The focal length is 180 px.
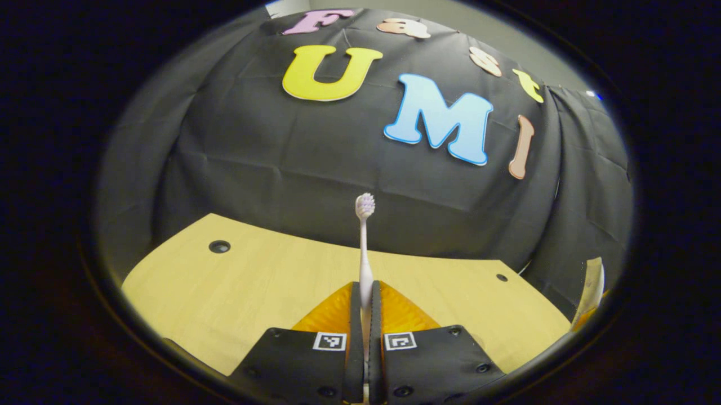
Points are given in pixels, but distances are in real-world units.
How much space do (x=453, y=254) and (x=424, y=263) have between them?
24.1cm

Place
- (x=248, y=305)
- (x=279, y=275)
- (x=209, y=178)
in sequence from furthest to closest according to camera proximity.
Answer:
1. (x=209, y=178)
2. (x=279, y=275)
3. (x=248, y=305)

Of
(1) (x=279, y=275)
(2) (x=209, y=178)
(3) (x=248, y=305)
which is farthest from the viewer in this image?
(2) (x=209, y=178)

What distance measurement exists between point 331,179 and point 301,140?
0.191 m

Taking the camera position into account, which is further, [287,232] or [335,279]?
[287,232]

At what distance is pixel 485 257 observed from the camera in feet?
2.307

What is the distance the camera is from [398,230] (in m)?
0.659

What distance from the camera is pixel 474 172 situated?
61.5 cm

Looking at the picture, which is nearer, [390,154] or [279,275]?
[279,275]

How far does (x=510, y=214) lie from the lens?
0.600 m

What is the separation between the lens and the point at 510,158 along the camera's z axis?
1.870 feet

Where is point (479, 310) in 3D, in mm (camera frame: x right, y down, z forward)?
(313, 312, 321)

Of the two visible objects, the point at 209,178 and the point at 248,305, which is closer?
the point at 248,305

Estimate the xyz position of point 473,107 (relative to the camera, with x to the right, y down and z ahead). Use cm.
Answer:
(46.8, -46.7, 53.0)

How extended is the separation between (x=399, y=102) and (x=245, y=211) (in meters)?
0.765

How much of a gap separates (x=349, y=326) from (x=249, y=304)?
10.89 inches

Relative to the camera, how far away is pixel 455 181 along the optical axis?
62.1cm

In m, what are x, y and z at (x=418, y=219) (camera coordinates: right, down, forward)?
(0.218, 0.057, 0.652)

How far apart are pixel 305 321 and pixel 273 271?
33.1 centimetres

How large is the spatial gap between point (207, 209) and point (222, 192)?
0.157 metres

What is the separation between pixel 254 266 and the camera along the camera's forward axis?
0.336 metres

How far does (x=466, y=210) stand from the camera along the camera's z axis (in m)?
0.658

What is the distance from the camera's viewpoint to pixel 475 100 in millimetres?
519
